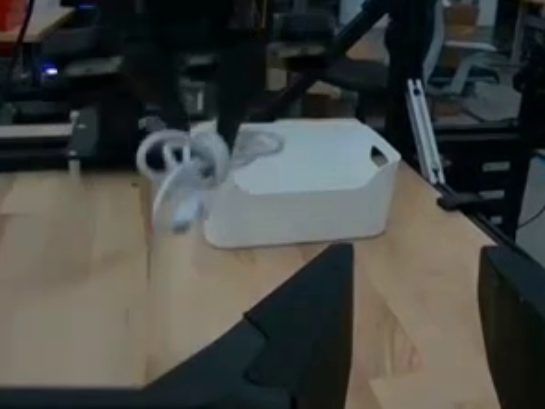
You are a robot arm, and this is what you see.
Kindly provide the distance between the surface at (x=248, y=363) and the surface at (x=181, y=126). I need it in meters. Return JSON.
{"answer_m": 0.332}

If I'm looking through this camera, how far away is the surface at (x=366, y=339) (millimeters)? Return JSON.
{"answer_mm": 443}

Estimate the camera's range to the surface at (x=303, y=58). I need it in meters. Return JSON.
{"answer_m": 0.429}

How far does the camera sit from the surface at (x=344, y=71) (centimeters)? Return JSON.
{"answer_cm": 79.4}

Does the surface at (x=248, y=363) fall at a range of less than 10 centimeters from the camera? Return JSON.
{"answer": true}

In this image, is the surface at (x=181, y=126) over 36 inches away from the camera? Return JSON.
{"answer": false}

